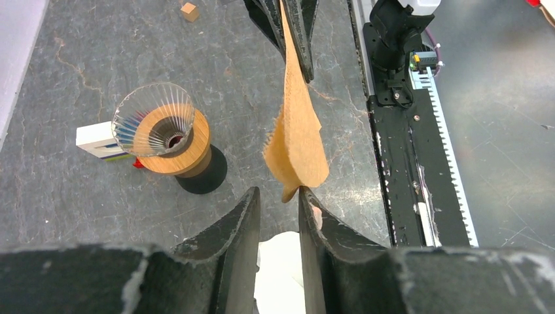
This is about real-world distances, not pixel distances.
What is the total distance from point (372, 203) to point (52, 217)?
0.55 m

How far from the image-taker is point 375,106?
0.53 meters

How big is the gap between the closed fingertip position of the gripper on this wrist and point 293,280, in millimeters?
114

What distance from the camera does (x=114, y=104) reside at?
0.56 metres

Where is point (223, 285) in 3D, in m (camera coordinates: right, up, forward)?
(-0.012, -0.026, 0.057)

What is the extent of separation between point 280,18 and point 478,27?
62.9 cm

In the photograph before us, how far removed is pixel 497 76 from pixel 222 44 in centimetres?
55.4

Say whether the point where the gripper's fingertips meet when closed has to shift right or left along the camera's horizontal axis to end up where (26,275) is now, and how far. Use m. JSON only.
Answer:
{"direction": "left", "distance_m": 0.027}

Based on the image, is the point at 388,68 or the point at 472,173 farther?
the point at 388,68

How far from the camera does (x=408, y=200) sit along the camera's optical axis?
0.47 meters

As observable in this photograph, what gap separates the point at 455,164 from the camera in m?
0.49

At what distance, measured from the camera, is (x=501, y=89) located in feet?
1.75

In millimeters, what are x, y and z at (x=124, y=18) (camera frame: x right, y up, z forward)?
(-360, 319, 642)

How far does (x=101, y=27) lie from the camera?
2.086ft

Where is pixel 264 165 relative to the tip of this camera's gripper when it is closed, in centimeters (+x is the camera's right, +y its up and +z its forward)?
(-3.0, 0.6, 35.3)

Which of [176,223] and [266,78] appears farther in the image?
[266,78]

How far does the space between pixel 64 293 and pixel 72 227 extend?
22.34 inches

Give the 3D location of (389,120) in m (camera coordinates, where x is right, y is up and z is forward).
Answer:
(0.198, 0.070, 0.520)

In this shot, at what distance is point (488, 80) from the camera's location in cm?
54.0

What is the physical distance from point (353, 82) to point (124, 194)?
0.47 metres

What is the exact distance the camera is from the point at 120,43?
0.62 meters

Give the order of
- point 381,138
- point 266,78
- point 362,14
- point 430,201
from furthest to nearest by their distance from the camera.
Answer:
point 362,14 → point 266,78 → point 381,138 → point 430,201

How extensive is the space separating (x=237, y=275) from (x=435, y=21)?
0.70 meters

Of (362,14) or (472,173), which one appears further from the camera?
(362,14)

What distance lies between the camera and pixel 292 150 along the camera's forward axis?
11.3cm

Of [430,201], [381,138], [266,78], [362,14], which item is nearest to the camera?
[430,201]

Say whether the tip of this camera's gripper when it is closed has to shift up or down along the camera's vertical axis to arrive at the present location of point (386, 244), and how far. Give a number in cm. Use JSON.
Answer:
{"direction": "down", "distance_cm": 12.0}
